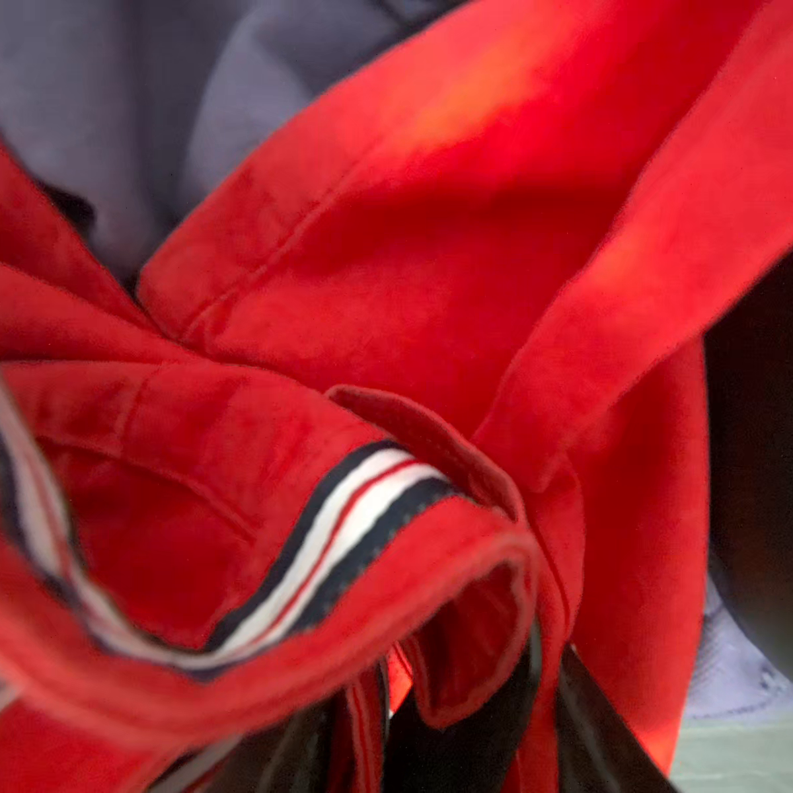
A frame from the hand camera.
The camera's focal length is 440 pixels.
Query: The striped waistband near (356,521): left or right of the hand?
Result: left
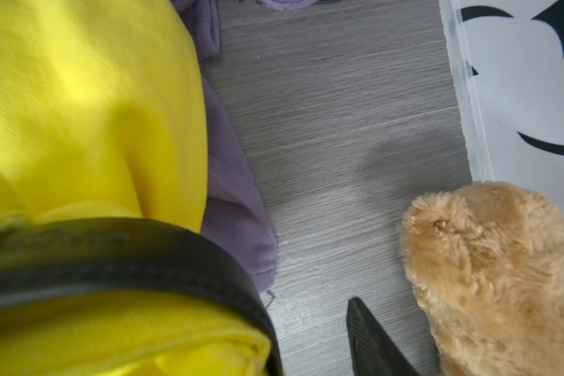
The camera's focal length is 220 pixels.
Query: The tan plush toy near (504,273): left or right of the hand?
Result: right
